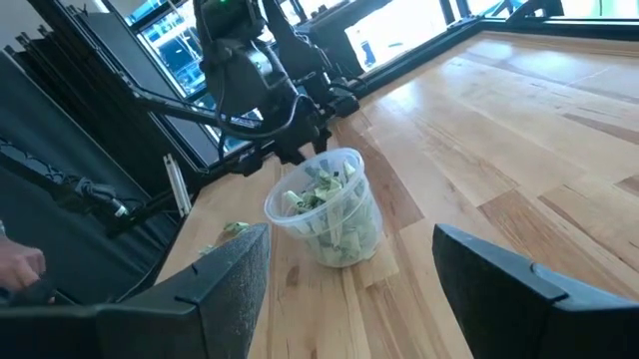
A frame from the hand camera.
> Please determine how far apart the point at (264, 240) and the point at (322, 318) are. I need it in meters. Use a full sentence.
The real-world distance between the point at (264, 240) and the point at (322, 318) is approximately 0.22 m.
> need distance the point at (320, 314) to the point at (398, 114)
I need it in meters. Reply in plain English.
Straight-line distance, the point at (320, 314) to the point at (398, 114): 0.38 m.
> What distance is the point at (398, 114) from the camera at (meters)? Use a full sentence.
In camera coordinates, the point at (398, 114) has a depth of 0.56 m.
